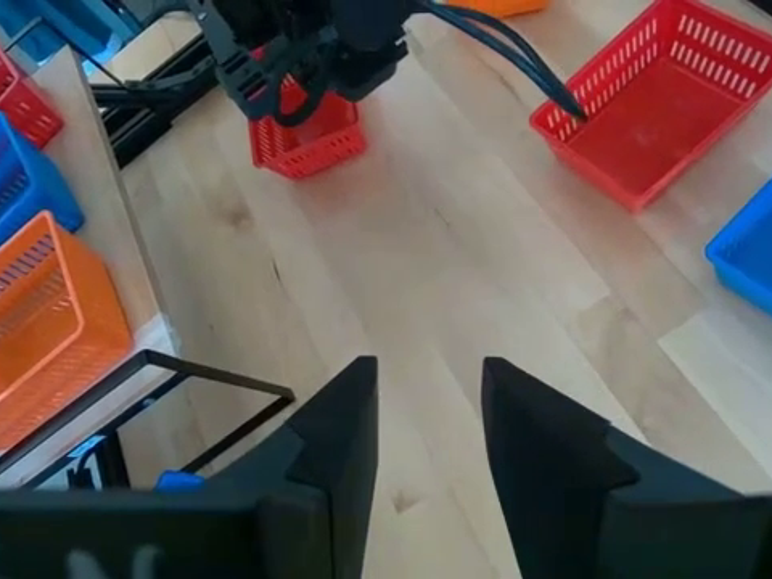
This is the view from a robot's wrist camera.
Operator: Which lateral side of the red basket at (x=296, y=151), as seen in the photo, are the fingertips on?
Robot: right
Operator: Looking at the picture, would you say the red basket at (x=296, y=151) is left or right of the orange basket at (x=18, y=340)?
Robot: right
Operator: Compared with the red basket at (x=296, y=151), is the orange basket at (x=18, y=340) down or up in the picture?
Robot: down
